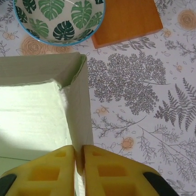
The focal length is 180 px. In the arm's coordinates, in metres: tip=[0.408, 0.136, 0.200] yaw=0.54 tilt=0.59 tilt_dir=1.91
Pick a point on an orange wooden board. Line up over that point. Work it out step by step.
Orange wooden board: at (125, 9)
Where the gripper would land: (61, 126)
Offset right in the picture ≈ 0.105 m
Offset up in the picture ≈ 0.187 m
Picture right, in the arm's axes = (cos(yaw), sin(yaw)) = (cos(0.54), sin(0.54)) = (0.858, 0.514)
Picture up, in the arm's axes = (-sin(yaw), cos(yaw)) = (-0.514, 0.858)
Move = offset right × picture right + offset up × picture up = 0.105 × (0.858, 0.514) + 0.187 × (-0.514, 0.858) = (-0.006, 0.214) m
New position = tip + move = (0.408, 0.136) + (-0.006, 0.214) = (0.402, 0.350) m
Distance to move = √((-0.006)² + 0.214²) = 0.214 m
Lined up already (within 0.02 m)? 0.214 ≥ 0.02, so no
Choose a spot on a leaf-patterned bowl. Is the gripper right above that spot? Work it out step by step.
Leaf-patterned bowl: at (59, 9)
Where the gripper would land: (61, 126)
Offset right in the picture ≈ -0.003 m
Offset up in the picture ≈ 0.184 m
Picture right, in the arm's axes = (cos(yaw), sin(yaw)) = (cos(0.54), sin(0.54)) = (0.858, 0.514)
Picture up, in the arm's axes = (-sin(yaw), cos(yaw)) = (-0.514, 0.858)
Move = offset right × picture right + offset up × picture up = -0.003 × (0.858, 0.514) + 0.184 × (-0.514, 0.858) = (-0.097, 0.156) m
New position = tip + move = (0.408, 0.136) + (-0.097, 0.156) = (0.311, 0.292) m
Distance to move = √((-0.097)² + 0.156²) = 0.184 m
Lined up (within 0.02 m)? 0.184 ≥ 0.02, so no
